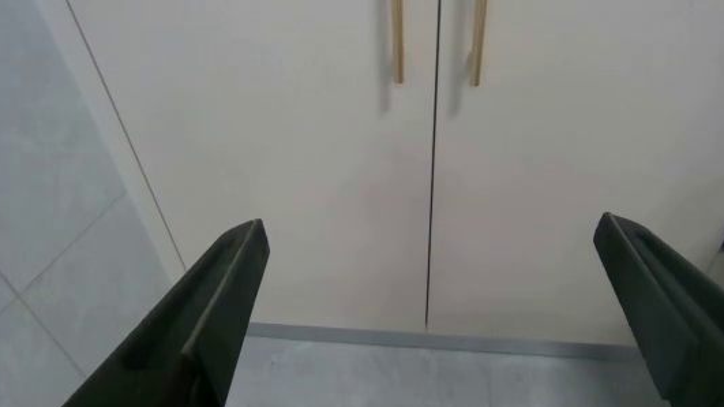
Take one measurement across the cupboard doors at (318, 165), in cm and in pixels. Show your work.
Actual span ≈ 39.4 cm
Opposite edges: (141, 165), (431, 165)
Span in pixels = 431 − 141 = 290 px
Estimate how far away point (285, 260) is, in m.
0.681
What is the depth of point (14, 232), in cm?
46.6
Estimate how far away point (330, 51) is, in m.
0.469
